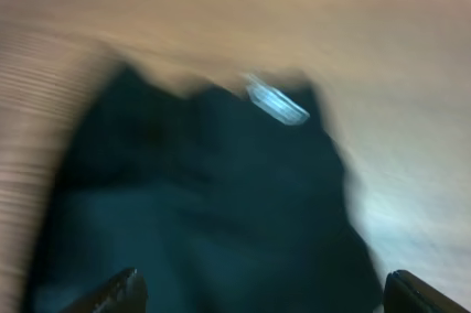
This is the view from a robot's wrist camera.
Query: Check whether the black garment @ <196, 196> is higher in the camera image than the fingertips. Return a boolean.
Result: true
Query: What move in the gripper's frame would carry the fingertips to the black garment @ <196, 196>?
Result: left by 5.3 centimetres / down by 7.2 centimetres / forward by 16.7 centimetres
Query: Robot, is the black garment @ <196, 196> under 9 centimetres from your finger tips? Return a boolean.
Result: false
